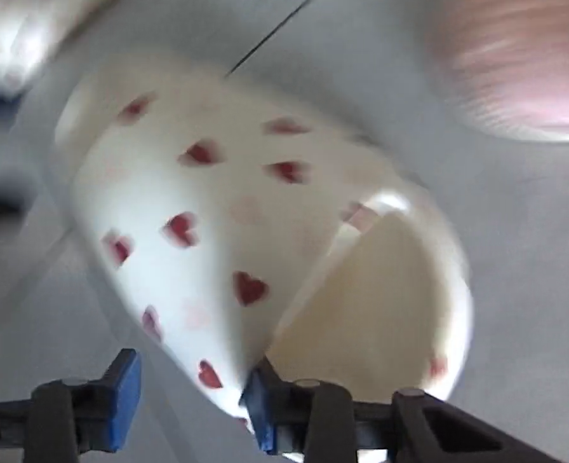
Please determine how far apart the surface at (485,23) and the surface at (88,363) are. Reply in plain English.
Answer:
Just about 28.5 cm.
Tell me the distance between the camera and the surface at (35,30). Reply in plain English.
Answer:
Roughly 30.7 cm from the viewpoint.
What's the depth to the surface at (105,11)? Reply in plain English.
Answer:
Close to 35.9 cm.
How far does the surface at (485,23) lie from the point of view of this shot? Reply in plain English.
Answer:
The surface at (485,23) sits about 17.9 cm away.
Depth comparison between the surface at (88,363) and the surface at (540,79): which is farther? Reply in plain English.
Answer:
The surface at (88,363) sits farther back.
